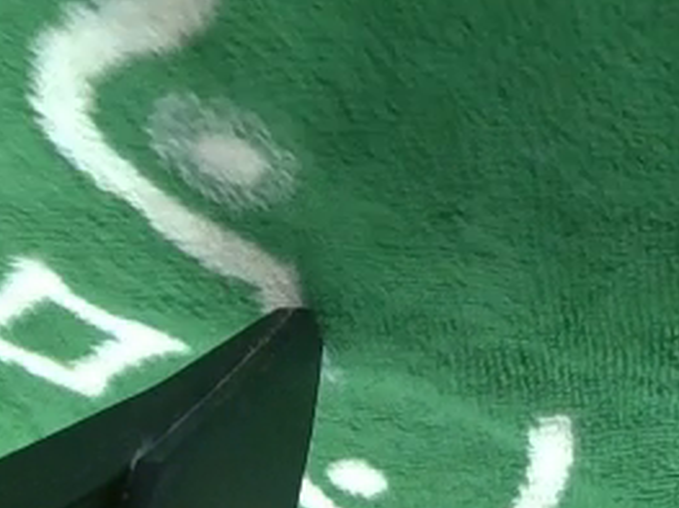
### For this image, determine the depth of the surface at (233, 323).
6.6 inches

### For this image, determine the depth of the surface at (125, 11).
4.9 inches

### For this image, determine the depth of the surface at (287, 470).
5.4 inches

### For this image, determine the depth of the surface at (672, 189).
4.9 inches

